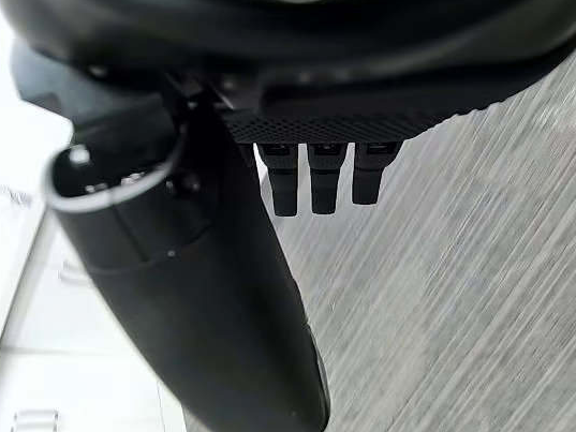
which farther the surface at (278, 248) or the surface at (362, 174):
The surface at (362, 174)
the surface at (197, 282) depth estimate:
5.1 cm
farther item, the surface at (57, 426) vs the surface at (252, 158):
The surface at (57, 426)
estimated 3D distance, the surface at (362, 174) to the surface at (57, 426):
154.6 cm
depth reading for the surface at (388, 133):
8.5 cm
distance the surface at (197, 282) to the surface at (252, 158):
6.7 cm
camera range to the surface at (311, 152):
13.1 cm
